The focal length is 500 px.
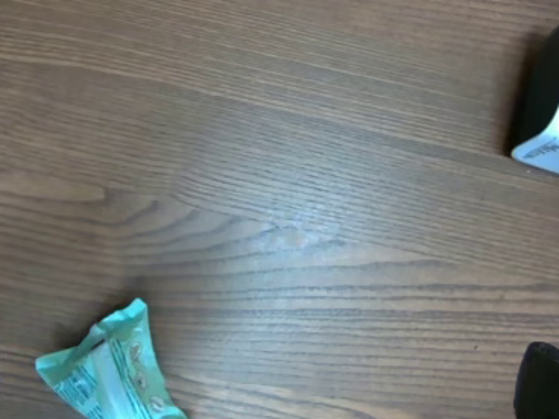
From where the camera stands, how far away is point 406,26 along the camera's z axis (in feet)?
1.377

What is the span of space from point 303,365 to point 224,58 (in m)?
0.246

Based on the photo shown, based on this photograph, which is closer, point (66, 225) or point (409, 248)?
point (66, 225)

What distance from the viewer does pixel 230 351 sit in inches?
14.55

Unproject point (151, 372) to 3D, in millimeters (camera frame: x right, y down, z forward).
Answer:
(-88, 111, 334)

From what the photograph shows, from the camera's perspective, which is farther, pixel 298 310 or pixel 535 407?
pixel 298 310

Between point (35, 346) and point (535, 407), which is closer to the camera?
point (535, 407)

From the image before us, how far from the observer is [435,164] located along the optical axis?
0.414 m

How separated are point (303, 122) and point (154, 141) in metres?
0.118

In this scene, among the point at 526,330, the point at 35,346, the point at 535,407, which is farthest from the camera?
the point at 526,330

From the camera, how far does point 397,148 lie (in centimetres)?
40.9

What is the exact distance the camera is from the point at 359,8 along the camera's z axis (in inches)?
16.26

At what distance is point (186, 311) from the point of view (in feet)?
1.200

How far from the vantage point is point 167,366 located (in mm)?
360

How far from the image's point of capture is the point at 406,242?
1.323 ft

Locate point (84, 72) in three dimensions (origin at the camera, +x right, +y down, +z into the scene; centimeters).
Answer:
(-14.9, -10.5, 36.6)

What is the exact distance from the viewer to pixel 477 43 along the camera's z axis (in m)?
0.431

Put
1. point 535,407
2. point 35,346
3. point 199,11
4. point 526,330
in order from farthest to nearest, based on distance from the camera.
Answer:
1. point 526,330
2. point 199,11
3. point 35,346
4. point 535,407

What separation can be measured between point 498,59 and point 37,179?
0.392 meters

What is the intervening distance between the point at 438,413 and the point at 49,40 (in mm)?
378

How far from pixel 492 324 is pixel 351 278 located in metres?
0.124

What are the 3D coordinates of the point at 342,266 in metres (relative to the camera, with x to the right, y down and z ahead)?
(0.049, 0.044, 0.392)

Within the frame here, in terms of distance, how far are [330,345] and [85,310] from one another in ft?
0.606
